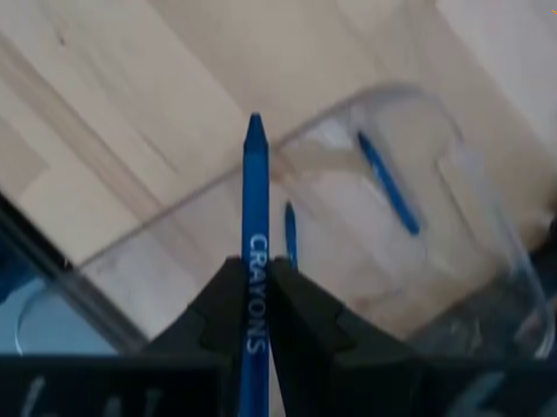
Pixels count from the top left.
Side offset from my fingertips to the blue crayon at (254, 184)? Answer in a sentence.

My estimate is 0.3cm to the left.

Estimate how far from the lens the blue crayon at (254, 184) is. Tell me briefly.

About 10.5cm from the camera.

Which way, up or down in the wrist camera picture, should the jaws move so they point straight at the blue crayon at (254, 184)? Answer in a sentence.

Move up in the image.

